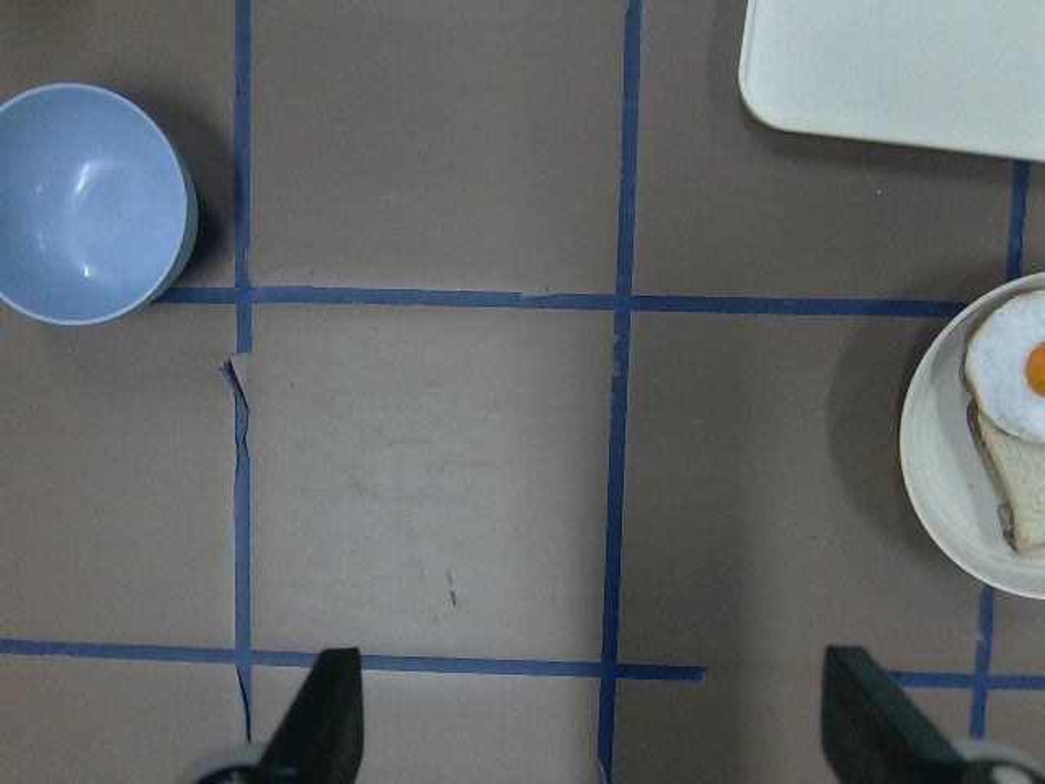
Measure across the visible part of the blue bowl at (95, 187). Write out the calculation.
Physical size ≈ 12.9 cm
Opposite edges: (98, 89), (98, 320)
Size in pixels = 320 − 89 = 231 px
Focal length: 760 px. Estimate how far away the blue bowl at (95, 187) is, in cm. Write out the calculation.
Depth = focal length × physical size / size in pixels = 760 × 12.9 / 231 = 42.4 cm
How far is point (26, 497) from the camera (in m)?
0.492
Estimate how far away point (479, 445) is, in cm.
48.2
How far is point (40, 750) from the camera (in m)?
0.505
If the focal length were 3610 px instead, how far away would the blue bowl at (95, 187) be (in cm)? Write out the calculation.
Depth = focal length × physical size / size in pixels = 3610 × 12.9 / 231 = 201.6 cm
